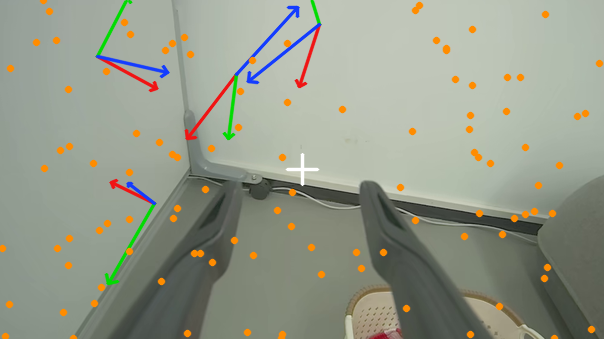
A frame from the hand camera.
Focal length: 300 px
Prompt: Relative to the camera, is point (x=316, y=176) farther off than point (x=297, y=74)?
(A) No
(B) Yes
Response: (B) Yes

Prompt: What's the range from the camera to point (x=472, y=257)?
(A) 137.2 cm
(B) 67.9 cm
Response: (B) 67.9 cm

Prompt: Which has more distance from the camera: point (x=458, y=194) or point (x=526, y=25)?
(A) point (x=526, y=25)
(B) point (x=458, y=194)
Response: (B) point (x=458, y=194)

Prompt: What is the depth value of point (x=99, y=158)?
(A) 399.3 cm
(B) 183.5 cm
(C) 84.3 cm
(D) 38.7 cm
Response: (D) 38.7 cm

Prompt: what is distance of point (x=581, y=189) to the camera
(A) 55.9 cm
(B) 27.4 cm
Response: (A) 55.9 cm

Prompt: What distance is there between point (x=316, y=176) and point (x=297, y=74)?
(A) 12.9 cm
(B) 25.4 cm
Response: (B) 25.4 cm

